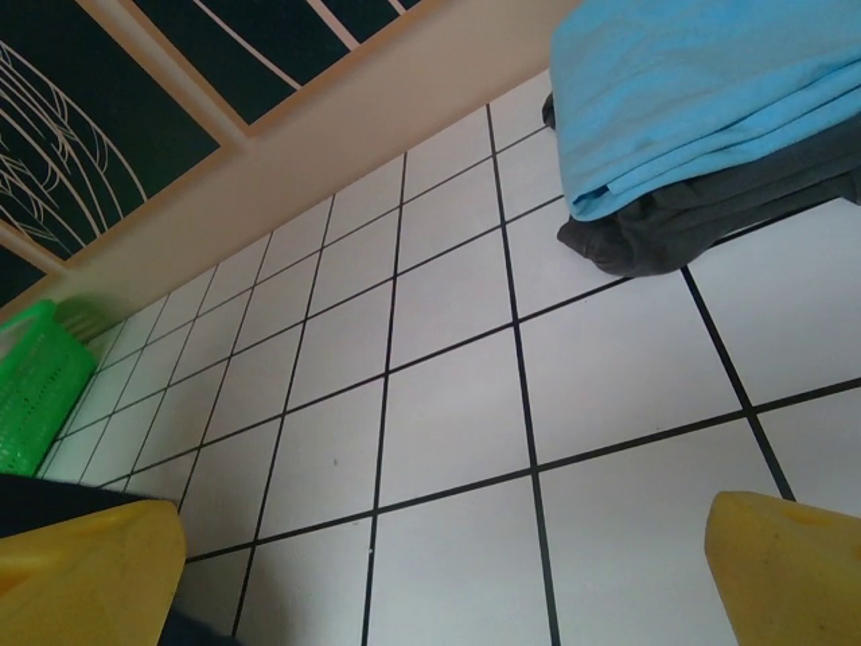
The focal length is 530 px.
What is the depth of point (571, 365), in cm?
29.1
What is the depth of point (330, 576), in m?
0.297
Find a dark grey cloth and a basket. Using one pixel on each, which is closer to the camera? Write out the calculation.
Dark grey cloth: at (650, 238), depth ≈ 28.2 cm
Basket: at (46, 369), depth ≈ 64.8 cm
Depths: 28.2 < 64.8
Answer: dark grey cloth
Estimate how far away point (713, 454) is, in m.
0.223
